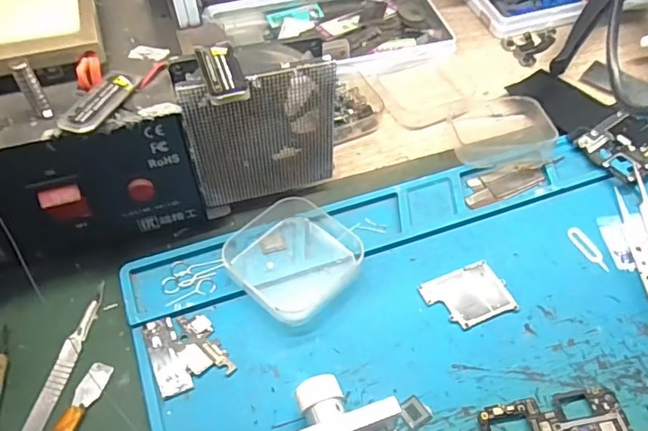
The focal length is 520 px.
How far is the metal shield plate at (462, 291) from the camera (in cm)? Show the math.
Opposite edges: (425, 303), (497, 275)
Real size ≈ 4.2 cm
Size in pixels = sqrt((497 - 425)^2 + (303 - 275)^2) = 77 px
Distance = focal length * real size / size in pixels = 520 * 4.2 / 77 = 28.4 cm
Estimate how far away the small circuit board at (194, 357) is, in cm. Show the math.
Opposite edges: (159, 392), (235, 365)
Real size ≈ 4.1 cm
Size in pixels = sqrt((235 - 159)^2 + (392 - 365)^2) = 81 px
Distance = focal length * real size / size in pixels = 520 * 4.1 / 81 = 26.3 cm
